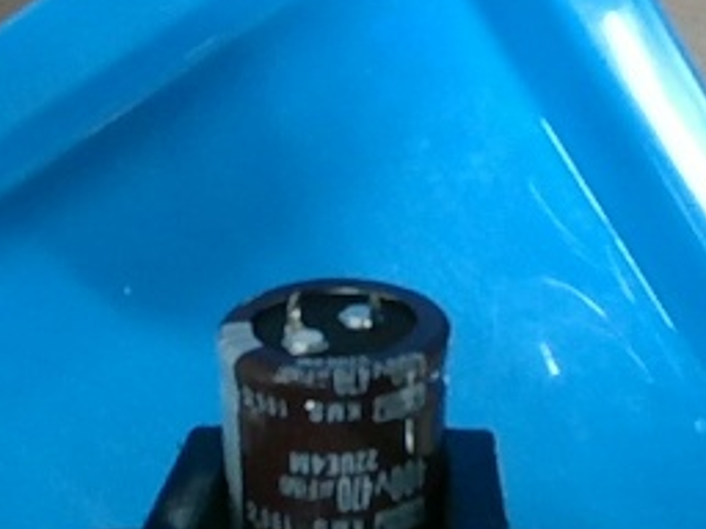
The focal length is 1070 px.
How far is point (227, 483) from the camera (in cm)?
14.0
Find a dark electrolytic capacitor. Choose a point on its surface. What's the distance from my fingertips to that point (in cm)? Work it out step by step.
Where the fingertips would meet: at (339, 528), depth ≈ 16.4 cm
Dark electrolytic capacitor: at (332, 367), depth ≈ 12.6 cm
Forward = object depth − fingertip depth = 12.6 − 16.4 = -3.8 cm
Right of the fingertips ≈ 0.2 cm
Down from the fingertips ≈ -3.4 cm
Total distance = √(forward² + right² + down²) = √((-3.8)² + 0.2² + (-3.4)²) = 5.1 cm
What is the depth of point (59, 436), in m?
0.21
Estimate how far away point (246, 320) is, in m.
0.14
